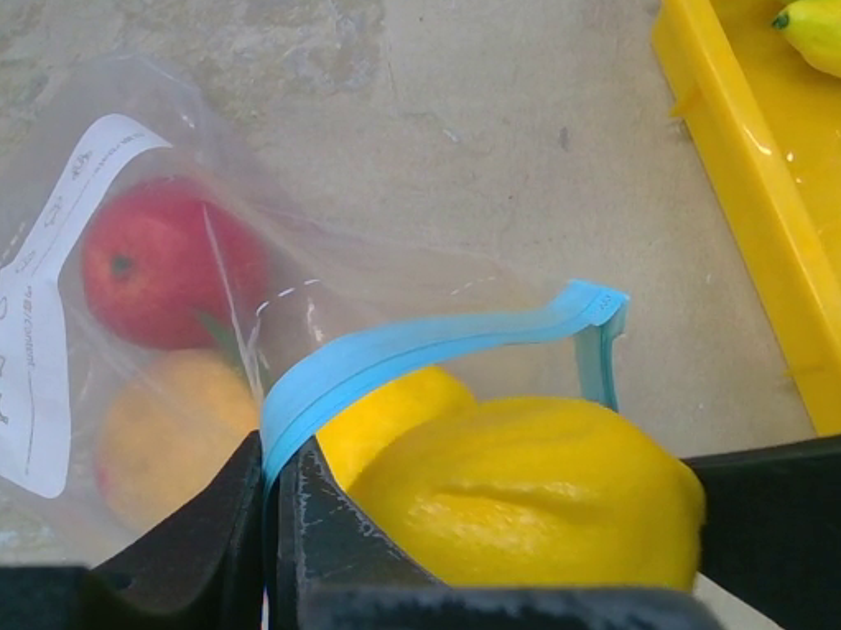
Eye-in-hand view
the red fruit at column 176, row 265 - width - 7.0 centimeters
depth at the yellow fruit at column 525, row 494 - 13.2 centimeters
